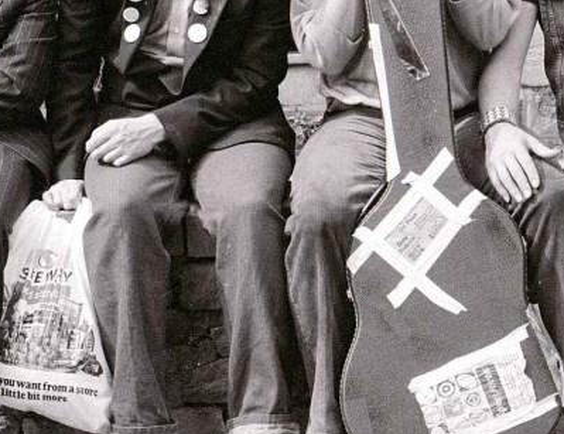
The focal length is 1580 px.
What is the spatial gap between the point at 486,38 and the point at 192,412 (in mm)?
1098

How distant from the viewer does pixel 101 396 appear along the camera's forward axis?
342 cm

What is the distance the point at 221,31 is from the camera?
11.9 feet

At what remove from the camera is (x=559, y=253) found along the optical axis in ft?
11.0

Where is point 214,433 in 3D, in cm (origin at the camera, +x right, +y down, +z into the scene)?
(-16, 50, 370)

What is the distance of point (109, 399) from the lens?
3.42 m

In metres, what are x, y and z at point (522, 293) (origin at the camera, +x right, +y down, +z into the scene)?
(0.50, 0.16, 3.24)

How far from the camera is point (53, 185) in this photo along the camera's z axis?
3608 mm

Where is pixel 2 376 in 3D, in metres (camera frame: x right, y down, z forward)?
(-0.61, 0.35, 3.52)

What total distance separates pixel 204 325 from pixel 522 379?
2.72 ft

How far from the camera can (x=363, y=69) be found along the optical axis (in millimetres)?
3577

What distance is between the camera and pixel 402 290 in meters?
3.25

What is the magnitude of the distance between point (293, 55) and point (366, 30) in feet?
7.35

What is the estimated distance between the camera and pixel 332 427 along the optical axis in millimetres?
3324

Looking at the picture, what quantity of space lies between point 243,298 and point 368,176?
0.37m

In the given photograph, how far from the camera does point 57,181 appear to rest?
3.65 metres

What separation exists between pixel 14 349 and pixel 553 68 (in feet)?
4.62

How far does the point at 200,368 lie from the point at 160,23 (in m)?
0.81
